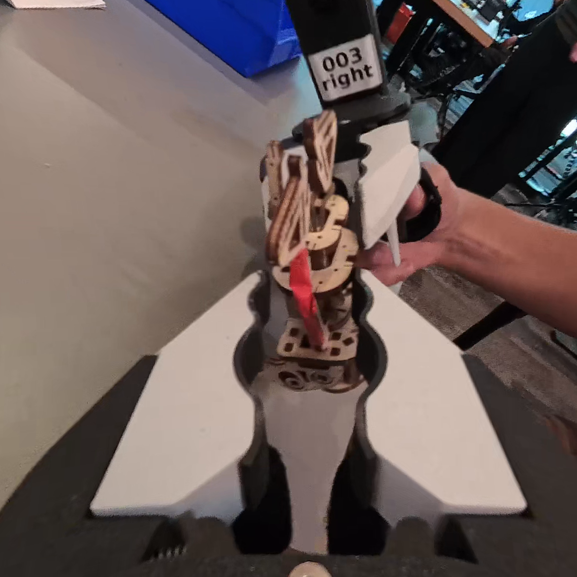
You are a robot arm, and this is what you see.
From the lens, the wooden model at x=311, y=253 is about 132 millimetres away.
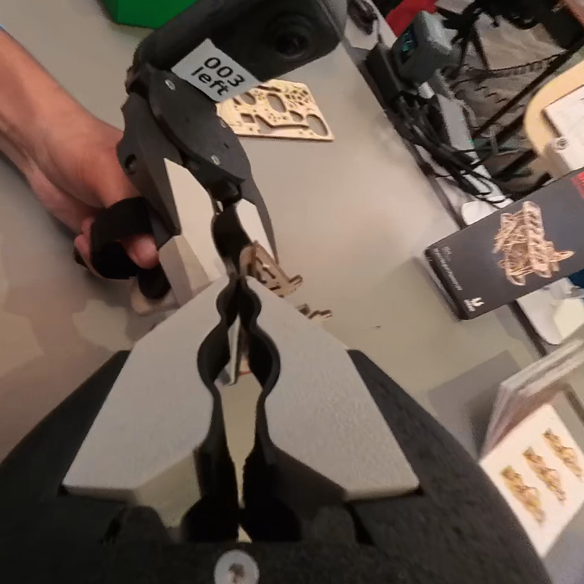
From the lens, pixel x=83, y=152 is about 195 millimetres away.
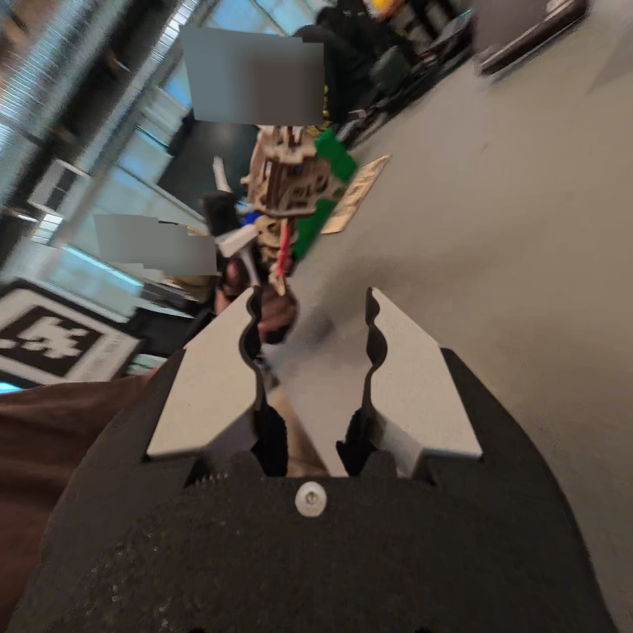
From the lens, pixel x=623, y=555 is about 88 millimetres away.
